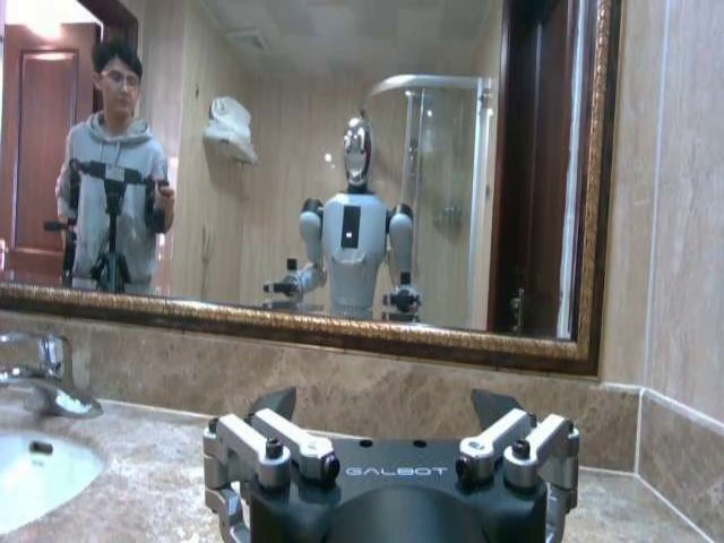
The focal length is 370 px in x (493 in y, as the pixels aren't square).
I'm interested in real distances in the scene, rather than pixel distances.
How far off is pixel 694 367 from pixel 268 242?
298.5cm

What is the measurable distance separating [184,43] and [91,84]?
561 mm

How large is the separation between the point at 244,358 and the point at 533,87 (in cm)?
159.5

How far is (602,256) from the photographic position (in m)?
0.677

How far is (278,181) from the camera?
323.5 cm

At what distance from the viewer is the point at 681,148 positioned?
0.620 m

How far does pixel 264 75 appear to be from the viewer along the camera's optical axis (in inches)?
127.13

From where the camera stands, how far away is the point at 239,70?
9.818 feet

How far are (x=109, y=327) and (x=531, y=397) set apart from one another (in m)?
0.876

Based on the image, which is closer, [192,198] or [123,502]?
[123,502]

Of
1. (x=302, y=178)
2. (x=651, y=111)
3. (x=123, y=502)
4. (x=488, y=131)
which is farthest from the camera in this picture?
(x=302, y=178)

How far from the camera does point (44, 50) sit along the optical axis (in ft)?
7.100

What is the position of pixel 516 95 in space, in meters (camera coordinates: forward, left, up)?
(1.775, -0.738, 0.676)

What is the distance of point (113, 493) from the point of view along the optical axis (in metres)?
0.505

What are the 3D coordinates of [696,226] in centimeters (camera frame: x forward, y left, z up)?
(58.7, -53.4, 6.6)

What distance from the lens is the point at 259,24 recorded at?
2789mm

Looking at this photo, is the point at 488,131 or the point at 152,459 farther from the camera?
the point at 488,131

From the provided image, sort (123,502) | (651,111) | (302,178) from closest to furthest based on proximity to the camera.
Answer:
(123,502) → (651,111) → (302,178)

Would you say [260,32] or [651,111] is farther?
[260,32]

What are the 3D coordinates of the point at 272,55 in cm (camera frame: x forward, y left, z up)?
(304.1, 76.3, 140.1)

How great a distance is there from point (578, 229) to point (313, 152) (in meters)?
2.799

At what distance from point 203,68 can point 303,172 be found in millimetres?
1000

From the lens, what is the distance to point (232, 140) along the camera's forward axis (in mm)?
2642
